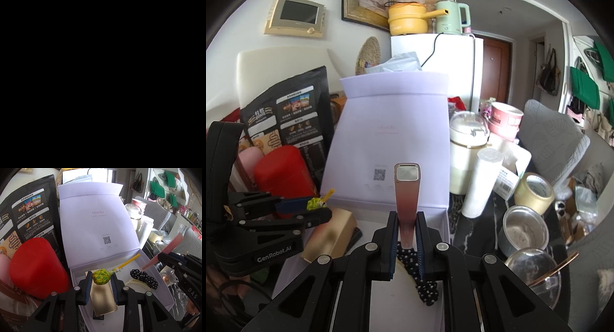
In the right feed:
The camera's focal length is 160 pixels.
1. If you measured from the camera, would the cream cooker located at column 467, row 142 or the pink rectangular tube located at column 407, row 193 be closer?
the pink rectangular tube
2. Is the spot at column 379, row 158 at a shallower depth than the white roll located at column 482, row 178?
no
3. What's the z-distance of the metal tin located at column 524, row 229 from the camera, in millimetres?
226 millimetres
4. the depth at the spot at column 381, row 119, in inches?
11.2 inches
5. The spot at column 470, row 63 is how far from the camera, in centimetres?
62.8 centimetres
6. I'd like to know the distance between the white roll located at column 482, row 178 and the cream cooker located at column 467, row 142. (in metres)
0.067 metres
